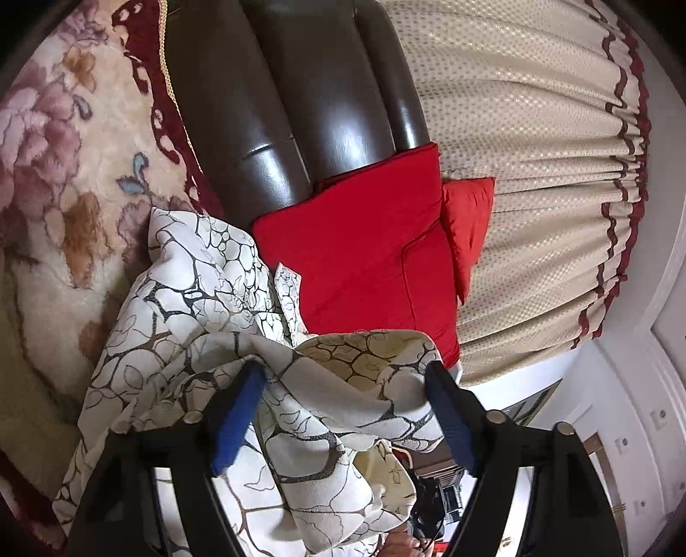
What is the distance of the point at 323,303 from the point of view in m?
0.563

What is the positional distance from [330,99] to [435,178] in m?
0.379

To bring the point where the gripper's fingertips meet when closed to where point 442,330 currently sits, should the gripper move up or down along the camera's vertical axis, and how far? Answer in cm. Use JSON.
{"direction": "down", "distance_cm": 9.5}

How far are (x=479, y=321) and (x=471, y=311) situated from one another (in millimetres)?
106

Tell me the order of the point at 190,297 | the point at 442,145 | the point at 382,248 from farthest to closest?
the point at 442,145 > the point at 382,248 > the point at 190,297

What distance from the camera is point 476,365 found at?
1.629 metres

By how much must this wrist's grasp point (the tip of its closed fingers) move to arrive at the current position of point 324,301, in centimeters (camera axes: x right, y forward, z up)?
(-3.4, 43.2, 2.3)

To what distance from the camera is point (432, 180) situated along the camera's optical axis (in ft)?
2.184

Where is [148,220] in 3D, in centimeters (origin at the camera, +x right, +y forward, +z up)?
(-15.7, 17.0, 6.1)

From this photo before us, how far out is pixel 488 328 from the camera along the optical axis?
4.599 feet

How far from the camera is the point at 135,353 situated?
0.104m

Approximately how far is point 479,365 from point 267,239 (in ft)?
5.650

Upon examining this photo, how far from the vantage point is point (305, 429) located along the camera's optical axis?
115 millimetres

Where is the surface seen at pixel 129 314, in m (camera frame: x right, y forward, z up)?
(-0.114, 0.110, -0.010)

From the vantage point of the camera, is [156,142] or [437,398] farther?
[156,142]

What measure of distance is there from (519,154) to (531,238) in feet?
1.510

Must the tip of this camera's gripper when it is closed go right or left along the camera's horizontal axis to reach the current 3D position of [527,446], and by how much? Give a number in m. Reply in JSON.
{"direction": "right", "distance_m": 0.055}

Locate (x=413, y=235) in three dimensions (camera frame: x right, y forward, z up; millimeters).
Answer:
(196, 686, 163)

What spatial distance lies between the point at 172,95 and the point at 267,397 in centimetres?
39.7

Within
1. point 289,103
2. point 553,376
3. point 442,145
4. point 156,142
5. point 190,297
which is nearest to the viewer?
point 190,297

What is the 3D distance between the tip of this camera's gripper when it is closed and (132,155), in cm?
23.6

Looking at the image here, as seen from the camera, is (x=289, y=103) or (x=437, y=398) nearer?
(x=437, y=398)

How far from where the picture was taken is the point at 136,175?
15.9 centimetres

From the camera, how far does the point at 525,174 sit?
842 millimetres

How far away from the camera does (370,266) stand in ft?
2.034

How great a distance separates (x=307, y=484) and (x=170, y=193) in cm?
27.1

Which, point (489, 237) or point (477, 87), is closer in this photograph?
point (477, 87)
